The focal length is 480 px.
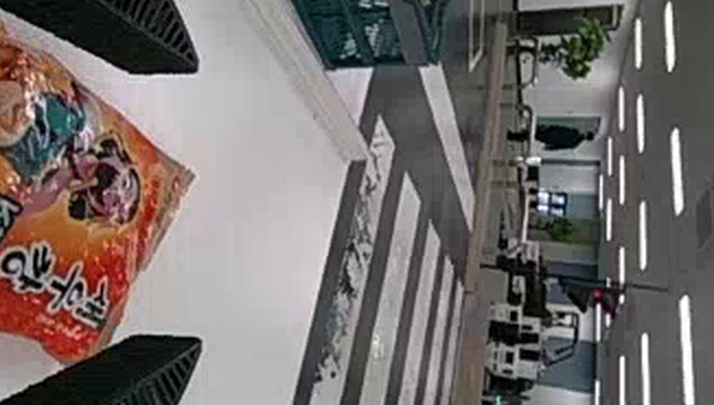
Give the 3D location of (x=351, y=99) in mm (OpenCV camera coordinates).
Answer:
(-8, -168, 779)

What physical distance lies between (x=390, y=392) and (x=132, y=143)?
11.897ft

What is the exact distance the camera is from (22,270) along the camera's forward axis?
0.865 ft

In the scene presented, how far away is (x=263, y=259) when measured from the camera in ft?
1.871

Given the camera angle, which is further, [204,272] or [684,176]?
[684,176]

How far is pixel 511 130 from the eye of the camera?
8.366m

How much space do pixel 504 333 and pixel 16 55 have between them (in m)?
9.344

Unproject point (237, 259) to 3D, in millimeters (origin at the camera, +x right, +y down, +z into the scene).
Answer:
(-129, 62, 523)

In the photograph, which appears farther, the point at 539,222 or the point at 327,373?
the point at 539,222

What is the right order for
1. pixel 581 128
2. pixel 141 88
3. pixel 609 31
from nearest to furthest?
pixel 141 88 → pixel 609 31 → pixel 581 128

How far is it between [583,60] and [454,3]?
3902mm

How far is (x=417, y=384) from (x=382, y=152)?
7.839 feet

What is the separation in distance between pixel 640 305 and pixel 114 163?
9402 millimetres

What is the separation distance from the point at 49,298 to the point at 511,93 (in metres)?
8.631

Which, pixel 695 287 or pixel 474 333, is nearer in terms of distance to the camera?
pixel 695 287

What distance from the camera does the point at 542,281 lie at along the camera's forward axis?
948.0 cm

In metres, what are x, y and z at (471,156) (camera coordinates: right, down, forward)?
(1.571, -0.627, 6.436)

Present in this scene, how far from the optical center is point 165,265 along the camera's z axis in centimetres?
42.7

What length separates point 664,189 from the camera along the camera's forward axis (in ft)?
22.673

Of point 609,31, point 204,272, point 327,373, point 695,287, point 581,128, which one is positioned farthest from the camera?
point 581,128

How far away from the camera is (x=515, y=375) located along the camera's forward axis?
8.745m

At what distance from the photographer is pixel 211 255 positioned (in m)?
0.484

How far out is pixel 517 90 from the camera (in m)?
8.412
